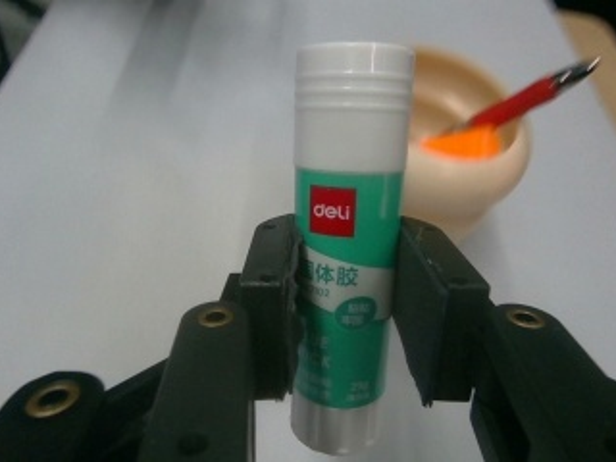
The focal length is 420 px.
[request] How far away from the viewer does the cream ringed pen holder located at (470, 187) sit? Reply in plain English.
[reply] Looks like 18.0 cm.
[request] Please report the distance between the lens and point (179, 95). Reply in plain English.
[reply] 31.2 cm.
[request] Distance of the red pen located at (522, 97) from camera < 30 cm?
[reply] yes
[request] In terms of depth, which comes first from the camera: point (351, 291) or point (139, 256)? Reply in plain English.
[reply] The nearer one is point (351, 291).
[request] Give the depth of the green-and-white glue stick located at (349, 239) relative to the camera. Reply in plain English.
[reply] Around 8.6 cm.
